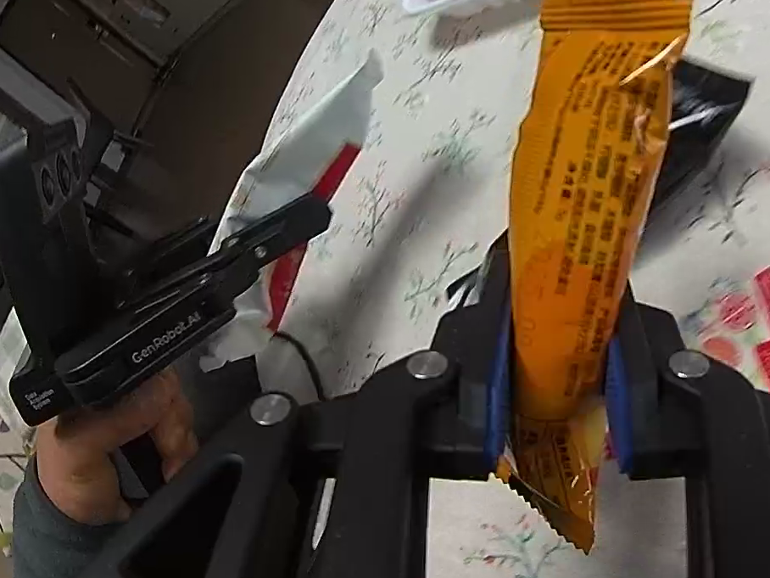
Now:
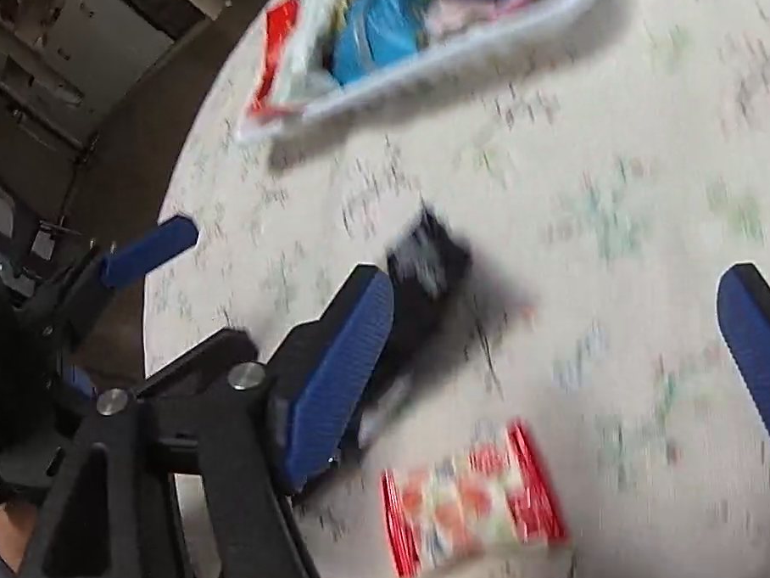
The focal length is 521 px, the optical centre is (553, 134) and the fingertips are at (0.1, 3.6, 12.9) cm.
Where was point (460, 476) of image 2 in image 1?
[705, 326]
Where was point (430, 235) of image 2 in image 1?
[684, 79]
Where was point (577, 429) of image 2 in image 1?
out of view
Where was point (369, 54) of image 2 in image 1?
out of view
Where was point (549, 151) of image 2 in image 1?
out of view
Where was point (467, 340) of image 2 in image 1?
[702, 194]
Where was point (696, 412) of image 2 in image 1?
out of view
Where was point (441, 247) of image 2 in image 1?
[700, 87]
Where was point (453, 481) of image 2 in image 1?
[693, 332]
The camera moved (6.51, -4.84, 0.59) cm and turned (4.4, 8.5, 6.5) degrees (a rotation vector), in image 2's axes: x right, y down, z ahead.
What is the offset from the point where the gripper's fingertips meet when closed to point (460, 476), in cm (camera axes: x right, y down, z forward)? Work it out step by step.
Match in image 1: (705, 326)
Lens distortion: too large to triangulate
Depth by eye ≈ 15.4 cm
Right of the camera ≈ -3.3 cm
Down from the camera ≈ 12.1 cm
Offset = (right, down, depth) - fingertips = (-3.3, 12.1, 15.4) - (0.1, 3.6, 12.9) = (-3.4, 8.5, 2.5) cm
Would the fingertips close on that exact spot? no
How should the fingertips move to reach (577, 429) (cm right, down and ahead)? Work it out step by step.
Match in image 1: out of view, so can't triangulate
Depth by eye ≈ 15.3 cm
Right of the camera ≈ 0.8 cm
Down from the camera ≈ 9.8 cm
Offset = (right, down, depth) - fingertips = (0.8, 9.8, 15.3) - (0.1, 3.6, 12.9) = (0.7, 6.2, 2.4) cm
Would the fingertips close on that exact spot? no
